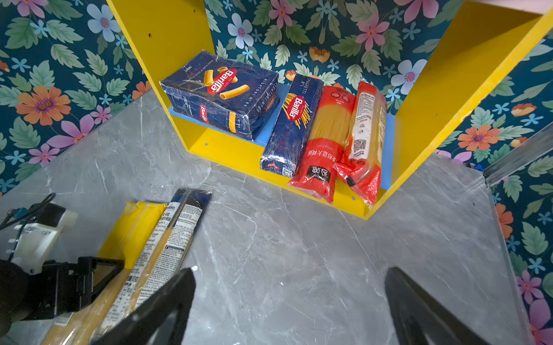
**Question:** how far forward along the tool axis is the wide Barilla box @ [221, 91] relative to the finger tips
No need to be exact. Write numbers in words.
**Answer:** thirty-four centimetres

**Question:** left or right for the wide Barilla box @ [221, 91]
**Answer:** left

